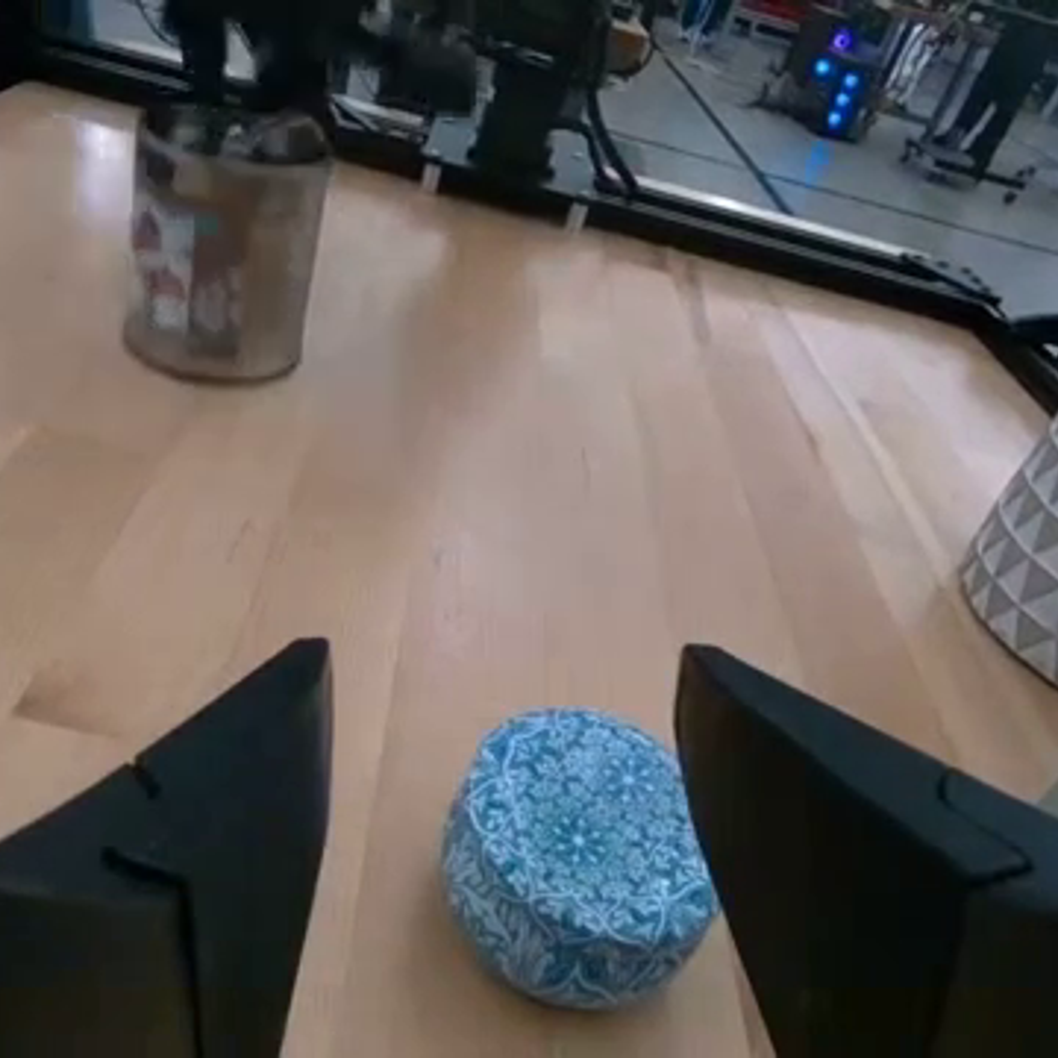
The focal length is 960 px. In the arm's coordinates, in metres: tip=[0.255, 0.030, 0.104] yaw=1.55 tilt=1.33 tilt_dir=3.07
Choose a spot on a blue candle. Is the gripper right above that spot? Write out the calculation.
Blue candle: at (577, 853)
Where the gripper would land: below the picture
Offset right in the picture ≈ 0.042 m
Offset up in the picture ≈ 0.049 m
Picture right, in the arm's axes = (cos(yaw), sin(yaw)) = (cos(1.55), sin(1.55)) = (0.021, 1.000)
Picture up, in the arm's axes = (-sin(yaw), cos(yaw)) = (-1.000, 0.021)
Move = offset right * picture right + offset up * picture up = 0.042 * (0.021, 1.000) + 0.049 * (-1.000, 0.021) = (-0.048, 0.043) m
Target = tip + move = (0.255, 0.030) + (-0.048, 0.043) = (0.207, 0.073) m
Length of the move = sqrt((-0.048)^2 + 0.043^2) = 0.064 m
Lined up (within 0.02 m)? 0.064 >= 0.02, so no
